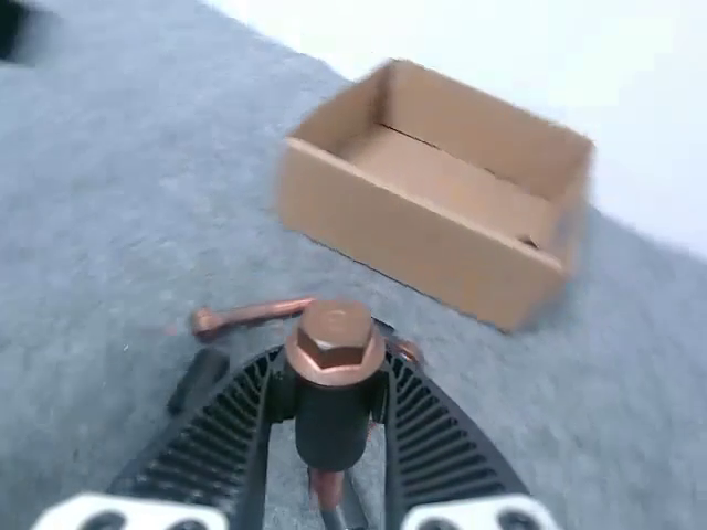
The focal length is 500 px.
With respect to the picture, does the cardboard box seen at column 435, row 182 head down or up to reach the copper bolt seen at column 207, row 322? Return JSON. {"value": "down"}
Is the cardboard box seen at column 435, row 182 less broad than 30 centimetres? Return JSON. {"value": true}
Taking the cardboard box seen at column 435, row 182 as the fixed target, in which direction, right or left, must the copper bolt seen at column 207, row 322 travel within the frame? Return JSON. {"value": "right"}
